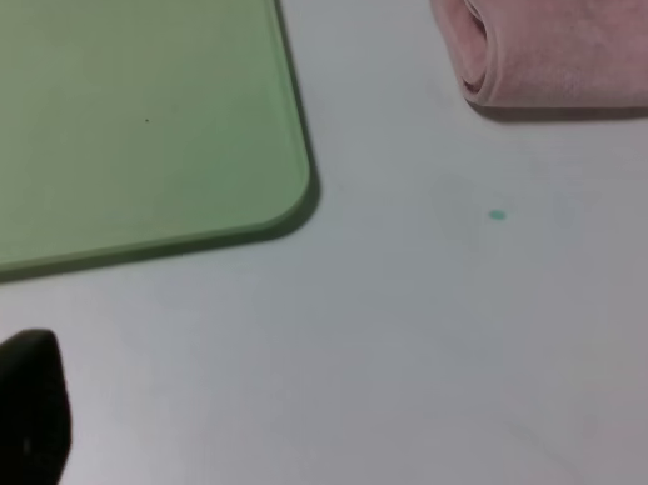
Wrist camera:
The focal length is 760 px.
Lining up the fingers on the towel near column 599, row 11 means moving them 12.7 centimeters right and 0.6 centimeters up.
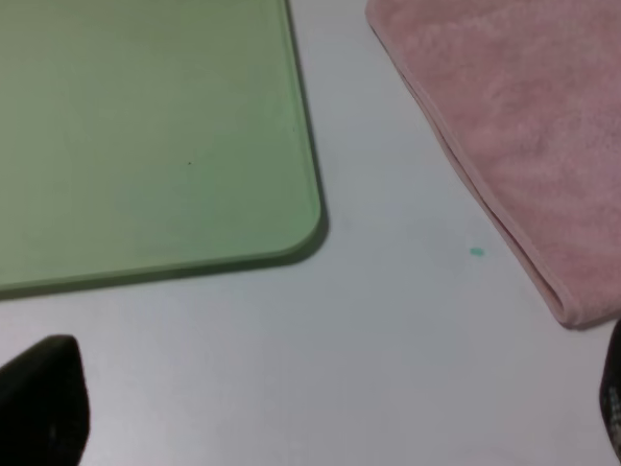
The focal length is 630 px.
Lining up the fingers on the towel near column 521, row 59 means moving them 12.9 centimeters right and 0.9 centimeters up.
